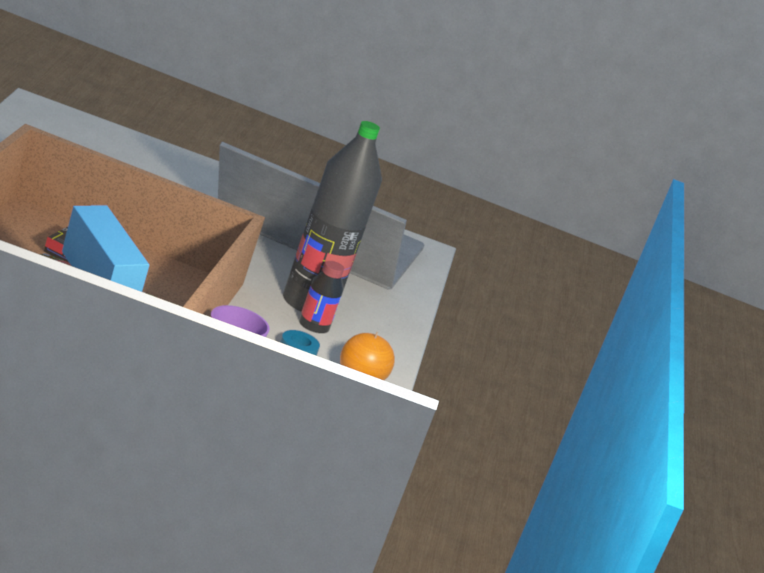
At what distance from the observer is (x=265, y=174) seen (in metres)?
2.89

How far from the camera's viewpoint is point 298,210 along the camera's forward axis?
292.8 centimetres

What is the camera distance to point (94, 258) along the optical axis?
2477 mm

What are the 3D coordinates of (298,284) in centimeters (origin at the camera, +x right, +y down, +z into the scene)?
(-12.9, -0.3, 282.5)

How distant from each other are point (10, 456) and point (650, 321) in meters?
1.12

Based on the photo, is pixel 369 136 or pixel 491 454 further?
pixel 491 454

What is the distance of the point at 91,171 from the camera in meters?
2.82

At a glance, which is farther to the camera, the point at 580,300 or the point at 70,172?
the point at 580,300

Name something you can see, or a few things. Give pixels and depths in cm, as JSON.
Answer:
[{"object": "bottle", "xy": [337, 213], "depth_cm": 276.2}, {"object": "block", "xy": [104, 247], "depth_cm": 245.8}]

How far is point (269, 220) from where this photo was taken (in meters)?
2.99

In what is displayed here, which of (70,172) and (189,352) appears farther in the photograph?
(70,172)

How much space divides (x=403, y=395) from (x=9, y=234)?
100.8 cm

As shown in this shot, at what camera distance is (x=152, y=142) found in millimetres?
3231

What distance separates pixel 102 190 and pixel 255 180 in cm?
24.6

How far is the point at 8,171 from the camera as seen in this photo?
9.152 ft

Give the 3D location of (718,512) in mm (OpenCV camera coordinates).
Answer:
(832, 559, 4524)

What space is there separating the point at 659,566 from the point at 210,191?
163.8 centimetres

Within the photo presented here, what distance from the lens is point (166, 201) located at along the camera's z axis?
9.230 ft
